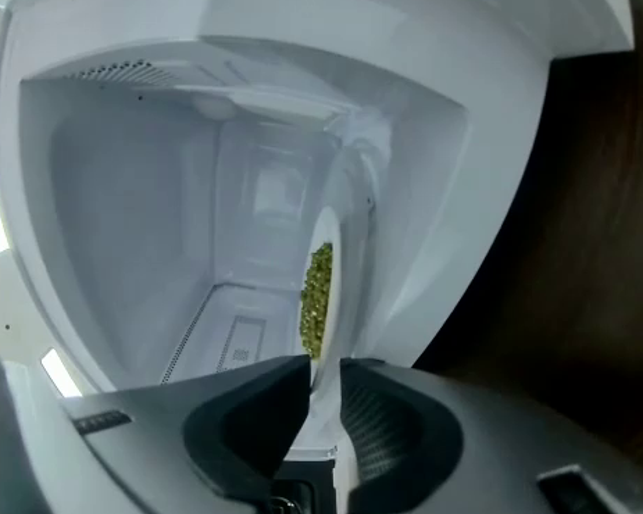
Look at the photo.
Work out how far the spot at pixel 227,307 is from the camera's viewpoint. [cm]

33.9 cm.

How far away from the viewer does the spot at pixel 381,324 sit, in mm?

84 mm.

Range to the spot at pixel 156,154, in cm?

14.1 cm.

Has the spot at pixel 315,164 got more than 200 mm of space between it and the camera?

Yes.

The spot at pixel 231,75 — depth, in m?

0.069 m.

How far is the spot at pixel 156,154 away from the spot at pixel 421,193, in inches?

8.0 in.

